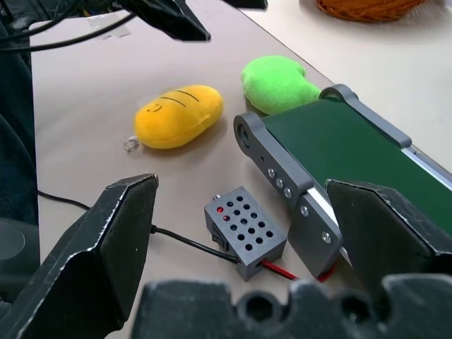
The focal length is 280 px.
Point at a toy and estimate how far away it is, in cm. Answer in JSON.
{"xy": [173, 119], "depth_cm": 29.2}
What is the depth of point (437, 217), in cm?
18.0
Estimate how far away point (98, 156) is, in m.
0.32
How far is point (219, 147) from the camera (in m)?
0.32
